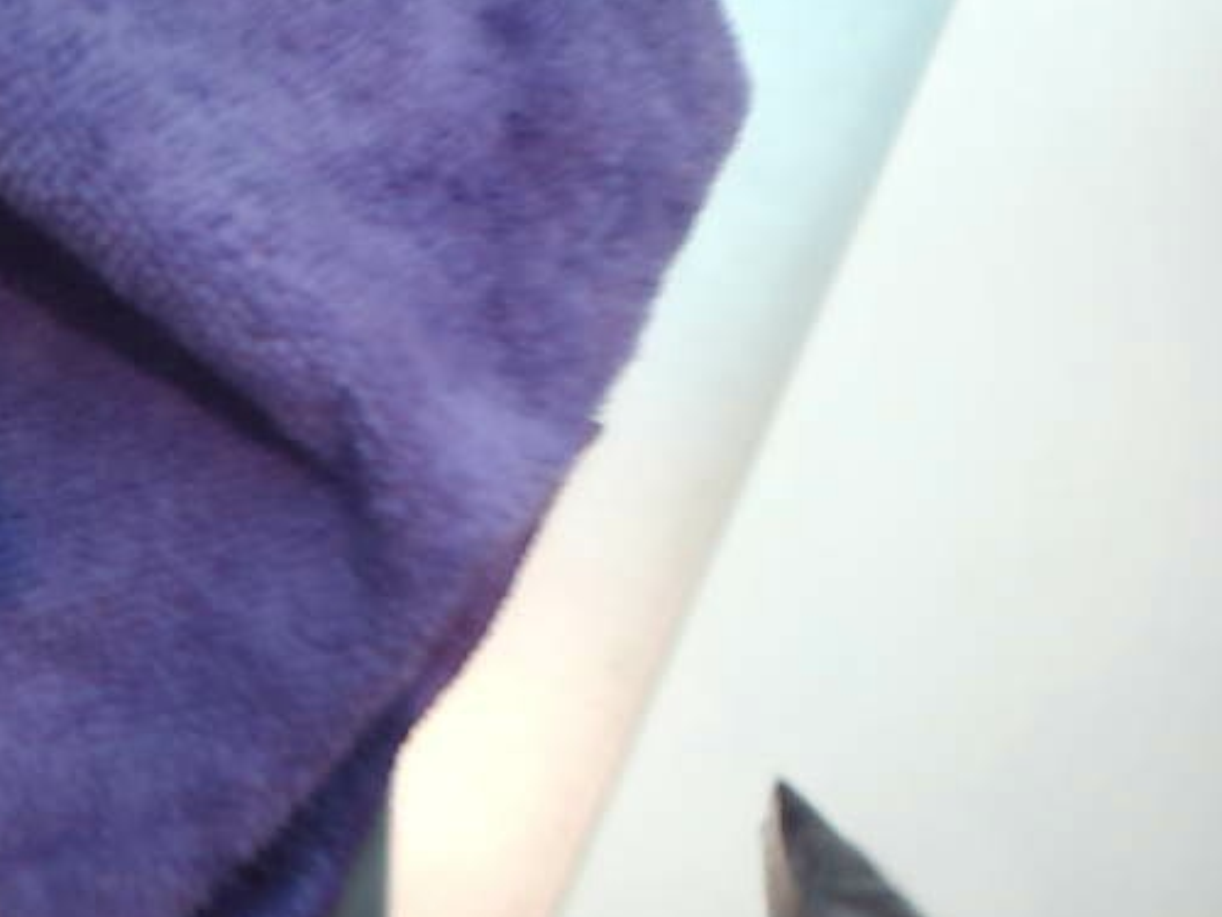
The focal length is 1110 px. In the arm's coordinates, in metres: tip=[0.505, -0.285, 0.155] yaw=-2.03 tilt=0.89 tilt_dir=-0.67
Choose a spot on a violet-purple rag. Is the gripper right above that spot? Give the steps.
Violet-purple rag: at (206, 174)
Going straight down, the gripper lands at: (293, 816)
Error right in the image ~ -0.020 m
Error up in the image ~ 0.072 m
Image right, in the arm's axes = (cos(yaw), sin(yaw)) = (cos(-2.03), sin(-2.03)) = (-0.443, -0.896)
Image up, in the arm's axes = (-sin(yaw), cos(yaw)) = (0.896, -0.443)
Move = error right * image right + error up * image up = -0.020 * (-0.443, -0.896) + 0.072 * (0.896, -0.443) = (0.073, -0.014) m
Goal = tip + move = (0.505, -0.285) + (0.073, -0.014) = (0.578, -0.299) m
Distance to move = sqrt(0.073**2 + (-0.014)**2) = 0.074 m
Lined up (within 0.02 m)? 0.074 >= 0.02, so no
